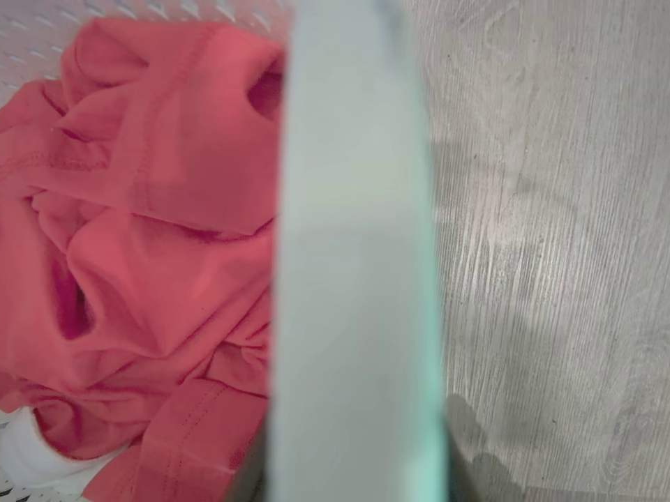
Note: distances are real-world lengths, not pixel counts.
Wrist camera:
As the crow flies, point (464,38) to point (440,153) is 9.5 centimeters.
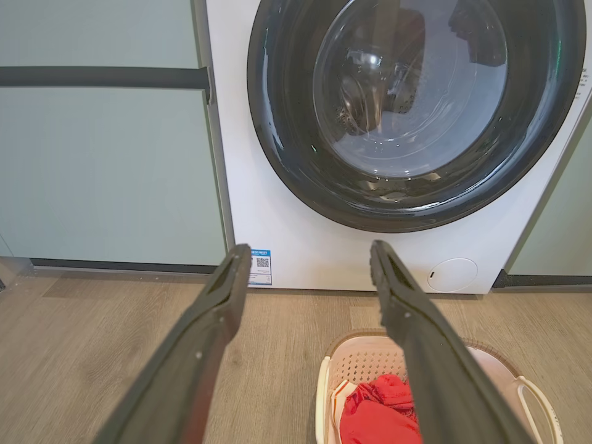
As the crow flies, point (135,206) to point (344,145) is 42.9 centimeters.
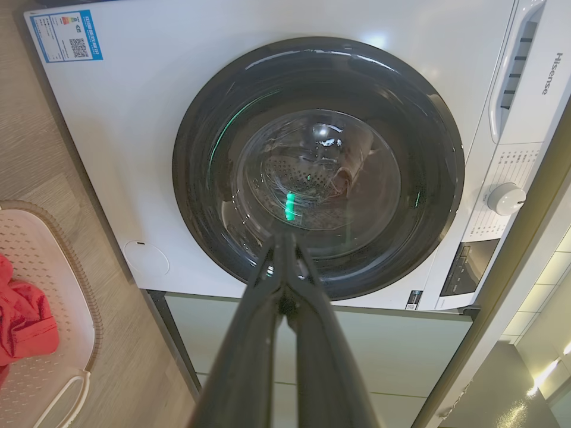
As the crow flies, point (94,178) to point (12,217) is 24.0 centimeters.
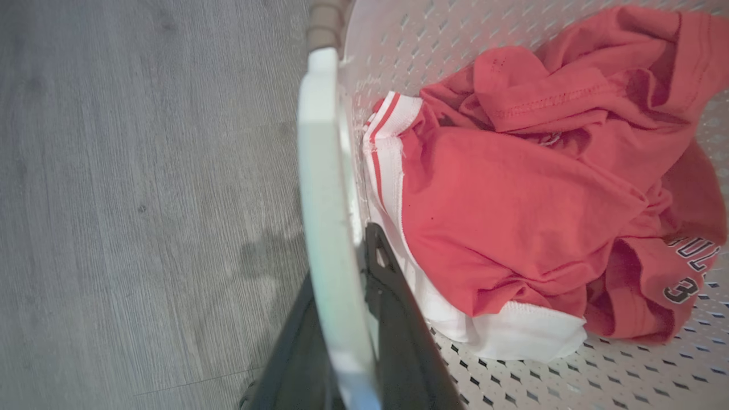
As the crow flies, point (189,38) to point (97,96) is 14.5 centimeters.
